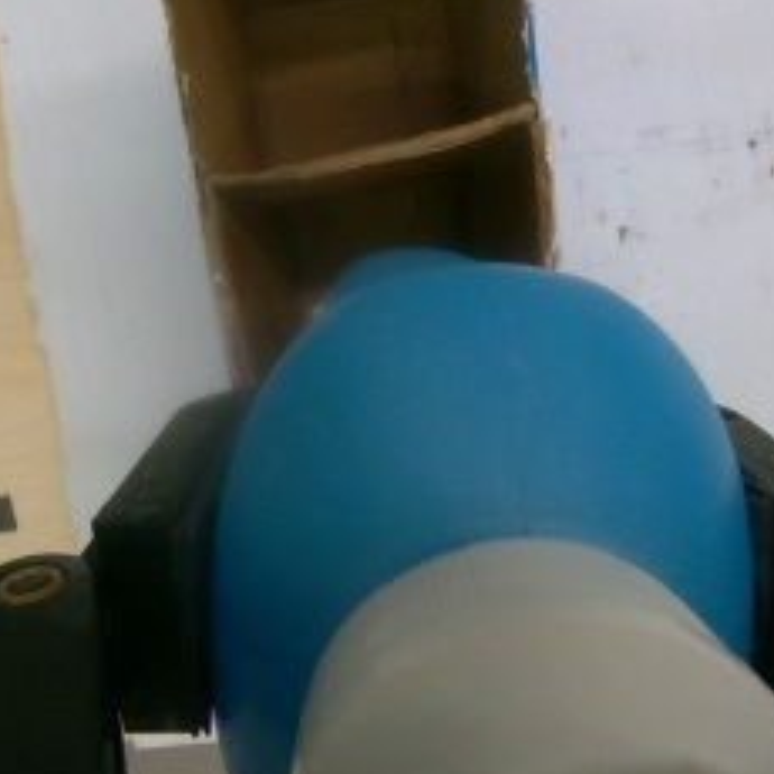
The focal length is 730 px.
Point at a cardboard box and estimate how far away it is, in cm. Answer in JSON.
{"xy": [358, 92], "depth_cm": 36.0}
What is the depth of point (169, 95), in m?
0.371
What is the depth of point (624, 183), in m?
0.370
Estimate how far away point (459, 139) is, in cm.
20.8
